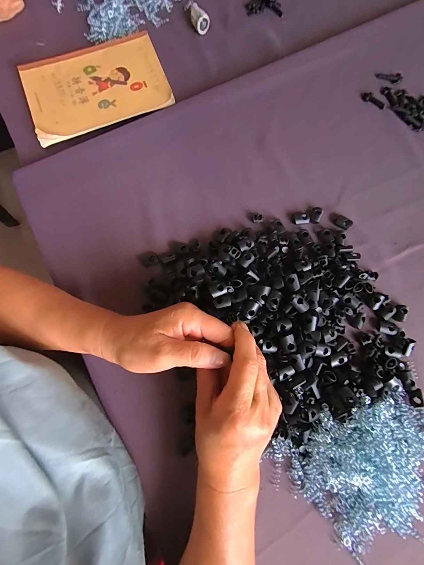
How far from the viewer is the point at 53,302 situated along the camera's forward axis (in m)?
0.261

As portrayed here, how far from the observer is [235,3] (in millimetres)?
438

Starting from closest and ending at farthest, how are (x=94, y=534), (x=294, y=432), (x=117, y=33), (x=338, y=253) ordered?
(x=94, y=534) < (x=294, y=432) < (x=338, y=253) < (x=117, y=33)

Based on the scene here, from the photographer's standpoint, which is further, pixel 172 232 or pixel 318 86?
pixel 318 86

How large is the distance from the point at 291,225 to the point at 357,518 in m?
0.333

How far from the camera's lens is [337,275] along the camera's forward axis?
1.019ft

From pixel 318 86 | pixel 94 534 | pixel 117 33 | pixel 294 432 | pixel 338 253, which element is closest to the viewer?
pixel 94 534

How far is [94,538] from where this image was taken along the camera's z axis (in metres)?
0.190

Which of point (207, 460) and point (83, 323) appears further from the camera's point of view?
point (83, 323)

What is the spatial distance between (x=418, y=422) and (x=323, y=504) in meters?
0.139

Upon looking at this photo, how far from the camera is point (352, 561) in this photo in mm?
266

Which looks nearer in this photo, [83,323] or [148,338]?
[148,338]

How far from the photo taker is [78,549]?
7.29 inches

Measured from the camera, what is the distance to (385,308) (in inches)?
12.23

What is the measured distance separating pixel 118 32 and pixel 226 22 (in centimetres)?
18.2

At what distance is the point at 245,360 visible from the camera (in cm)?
20.5

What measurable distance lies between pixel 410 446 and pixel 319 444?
0.101 meters

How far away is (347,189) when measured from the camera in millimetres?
352

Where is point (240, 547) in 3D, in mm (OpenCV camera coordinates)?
(25, 228, 219)

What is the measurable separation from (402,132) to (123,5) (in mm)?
503

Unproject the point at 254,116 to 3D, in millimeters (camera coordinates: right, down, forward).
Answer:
(62, -242, 371)

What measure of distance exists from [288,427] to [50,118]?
52.0 centimetres

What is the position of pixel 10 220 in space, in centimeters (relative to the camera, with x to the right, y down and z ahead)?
(-71.4, -22.1, 90.5)
